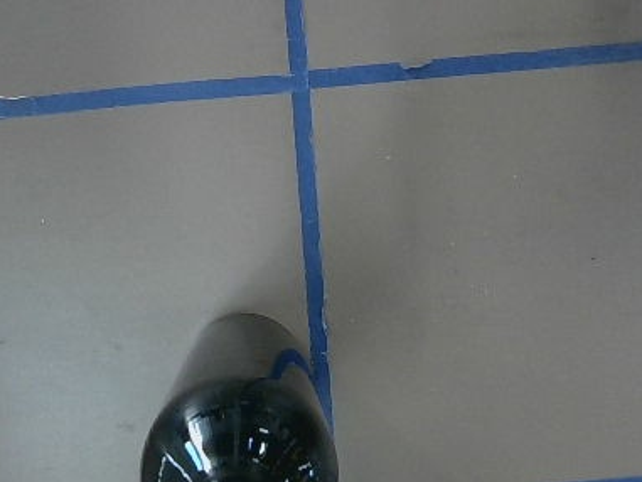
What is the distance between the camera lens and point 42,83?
0.406 m

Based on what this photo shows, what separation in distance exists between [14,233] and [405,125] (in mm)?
219

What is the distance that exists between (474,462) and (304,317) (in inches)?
4.96

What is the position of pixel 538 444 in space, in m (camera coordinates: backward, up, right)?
(-0.445, -0.113, 0.121)

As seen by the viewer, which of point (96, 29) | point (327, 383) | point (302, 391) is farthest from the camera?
point (327, 383)

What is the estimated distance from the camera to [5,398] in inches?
16.54

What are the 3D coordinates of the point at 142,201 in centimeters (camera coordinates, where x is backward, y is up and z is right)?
(-41.6, 2.1, -9.7)

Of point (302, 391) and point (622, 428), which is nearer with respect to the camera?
point (302, 391)

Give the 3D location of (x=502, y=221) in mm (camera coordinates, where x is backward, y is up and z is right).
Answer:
(-431, 11, 98)

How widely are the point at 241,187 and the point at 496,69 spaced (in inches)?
5.90

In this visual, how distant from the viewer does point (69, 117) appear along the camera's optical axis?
0.408 meters

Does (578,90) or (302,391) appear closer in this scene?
(302,391)

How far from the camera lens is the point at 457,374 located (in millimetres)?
438

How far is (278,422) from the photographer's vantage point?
274 mm

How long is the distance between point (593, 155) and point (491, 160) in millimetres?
56

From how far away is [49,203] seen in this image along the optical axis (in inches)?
16.22

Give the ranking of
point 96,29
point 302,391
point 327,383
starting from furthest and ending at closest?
point 327,383 → point 96,29 → point 302,391

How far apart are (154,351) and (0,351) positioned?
0.084 m

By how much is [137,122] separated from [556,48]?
0.227 metres

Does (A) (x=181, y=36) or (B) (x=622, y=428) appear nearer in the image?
(A) (x=181, y=36)

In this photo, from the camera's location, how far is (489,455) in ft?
1.455

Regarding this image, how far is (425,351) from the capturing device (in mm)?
435

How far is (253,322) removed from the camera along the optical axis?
0.403 m
